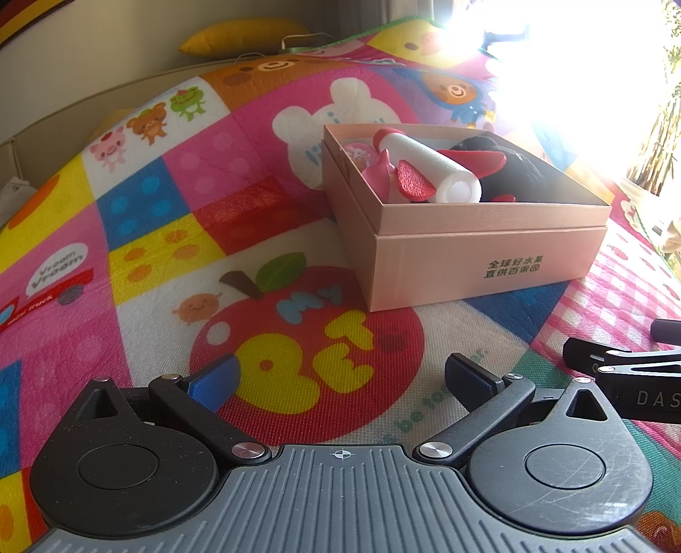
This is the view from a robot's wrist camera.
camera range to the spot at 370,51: 52.5 centimetres
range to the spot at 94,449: 4.8 centimetres
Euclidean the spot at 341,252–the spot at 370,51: 53.7 centimetres
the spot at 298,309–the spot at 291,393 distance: 5.8 centimetres
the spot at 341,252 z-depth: 23.6 centimetres
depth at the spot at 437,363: 15.6 centimetres
